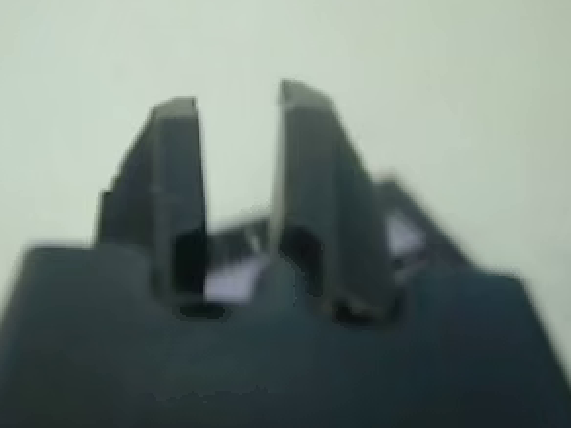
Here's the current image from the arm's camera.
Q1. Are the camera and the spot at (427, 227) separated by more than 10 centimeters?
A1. Yep.

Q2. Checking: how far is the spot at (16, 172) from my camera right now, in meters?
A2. 0.210 meters.

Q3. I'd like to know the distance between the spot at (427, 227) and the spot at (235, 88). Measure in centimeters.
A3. 11.5 centimeters.

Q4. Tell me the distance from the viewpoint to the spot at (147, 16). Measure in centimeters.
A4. 29.7 centimeters.

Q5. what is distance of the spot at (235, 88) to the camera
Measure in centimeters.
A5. 27.1 centimeters.

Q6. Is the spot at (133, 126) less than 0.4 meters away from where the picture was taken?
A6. Yep.

